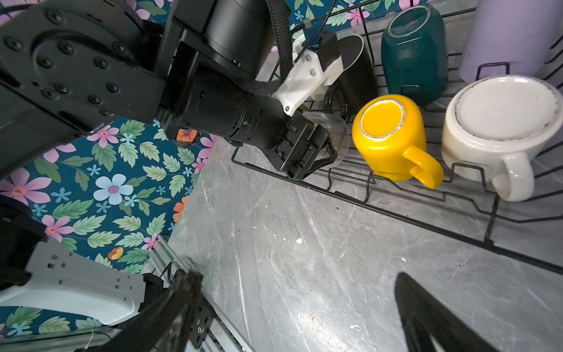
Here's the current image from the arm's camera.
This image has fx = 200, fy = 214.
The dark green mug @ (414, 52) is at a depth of 0.24 meters.
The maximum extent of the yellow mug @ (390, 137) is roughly 0.11 meters.
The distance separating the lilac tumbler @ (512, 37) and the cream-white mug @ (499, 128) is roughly 0.12 meters.
